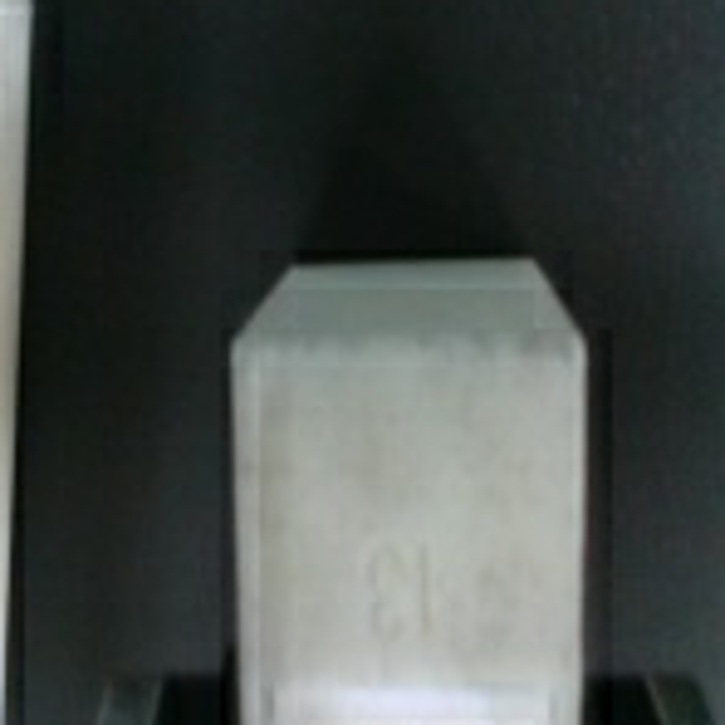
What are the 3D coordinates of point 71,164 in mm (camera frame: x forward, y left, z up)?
(97, 37, 14)

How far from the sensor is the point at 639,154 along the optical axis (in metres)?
0.093

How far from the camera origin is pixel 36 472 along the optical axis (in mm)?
102

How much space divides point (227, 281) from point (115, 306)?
0.015 m

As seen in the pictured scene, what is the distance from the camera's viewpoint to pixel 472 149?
0.308ft

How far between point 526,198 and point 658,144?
0.016 metres

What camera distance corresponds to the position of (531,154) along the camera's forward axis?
94mm

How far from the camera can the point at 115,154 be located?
0.318ft

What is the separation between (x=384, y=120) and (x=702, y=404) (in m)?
0.043

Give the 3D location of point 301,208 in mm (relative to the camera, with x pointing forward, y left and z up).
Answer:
(96, 8, 11)

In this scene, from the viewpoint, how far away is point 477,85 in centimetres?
9.3

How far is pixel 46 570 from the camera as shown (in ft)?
0.338

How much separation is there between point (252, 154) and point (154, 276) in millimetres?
16

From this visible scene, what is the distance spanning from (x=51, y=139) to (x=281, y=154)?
0.097 ft

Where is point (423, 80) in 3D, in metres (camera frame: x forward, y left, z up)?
(0.094, -0.007, 0.019)

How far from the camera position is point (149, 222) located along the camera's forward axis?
0.098 m

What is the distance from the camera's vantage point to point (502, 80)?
0.093 m
